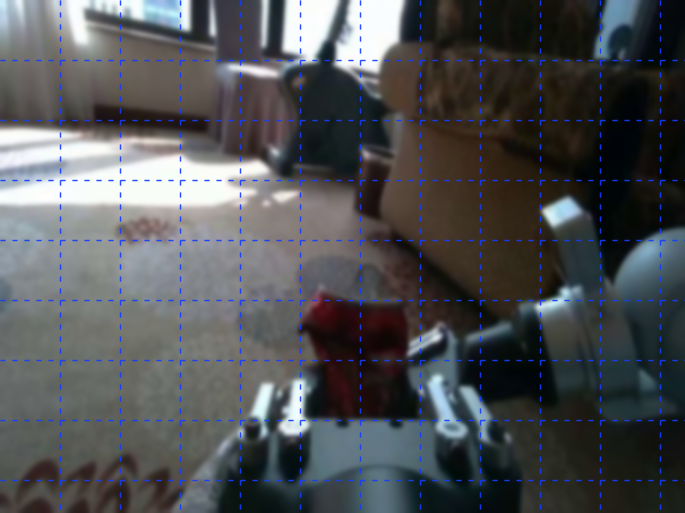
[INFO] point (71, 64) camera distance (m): 2.28
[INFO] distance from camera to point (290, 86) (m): 2.26
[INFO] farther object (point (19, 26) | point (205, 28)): point (205, 28)
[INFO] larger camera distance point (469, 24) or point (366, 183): point (366, 183)
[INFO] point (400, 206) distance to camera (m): 1.62
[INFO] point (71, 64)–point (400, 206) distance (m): 2.21
